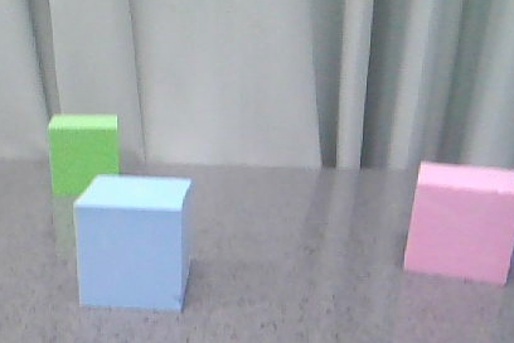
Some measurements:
How wide do my fingers need to spread to hold the smoother blue block at (134, 254)? Answer in centimetres. Tell me briefly. -> Approximately 6 cm.
